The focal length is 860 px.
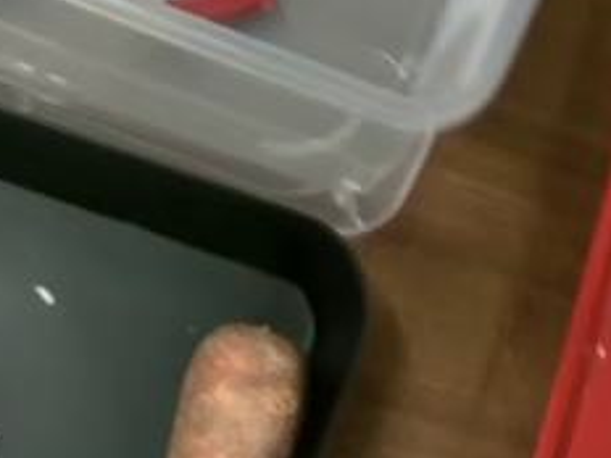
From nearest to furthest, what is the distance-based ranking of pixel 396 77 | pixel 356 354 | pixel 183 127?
pixel 356 354 → pixel 183 127 → pixel 396 77

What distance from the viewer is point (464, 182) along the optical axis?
0.289 meters

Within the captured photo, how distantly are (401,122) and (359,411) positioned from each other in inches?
4.57

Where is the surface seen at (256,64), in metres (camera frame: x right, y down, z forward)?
(-0.009, -0.034, 0.183)

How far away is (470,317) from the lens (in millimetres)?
277

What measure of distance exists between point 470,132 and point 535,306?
0.211 ft

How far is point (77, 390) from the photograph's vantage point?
258 millimetres

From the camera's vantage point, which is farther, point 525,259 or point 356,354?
point 525,259

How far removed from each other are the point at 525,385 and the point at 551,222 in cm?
5.8

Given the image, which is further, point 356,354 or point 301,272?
point 301,272

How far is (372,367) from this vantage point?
26.9 centimetres

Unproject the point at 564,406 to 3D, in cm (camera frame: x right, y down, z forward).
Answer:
(8.5, 5.8, 26.9)

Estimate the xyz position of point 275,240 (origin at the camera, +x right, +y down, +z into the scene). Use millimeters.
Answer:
(-8, 4, 256)

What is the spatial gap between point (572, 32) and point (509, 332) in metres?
0.116

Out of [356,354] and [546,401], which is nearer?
[356,354]

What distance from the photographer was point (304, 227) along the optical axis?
243 millimetres

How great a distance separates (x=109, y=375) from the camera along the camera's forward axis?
26.0 cm

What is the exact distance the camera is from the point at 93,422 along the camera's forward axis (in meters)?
0.256

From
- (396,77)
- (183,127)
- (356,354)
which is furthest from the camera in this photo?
(396,77)

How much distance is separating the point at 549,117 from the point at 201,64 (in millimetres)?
143

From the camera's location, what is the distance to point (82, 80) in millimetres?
250

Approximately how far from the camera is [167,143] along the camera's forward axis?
0.275 metres

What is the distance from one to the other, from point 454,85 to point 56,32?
103 millimetres
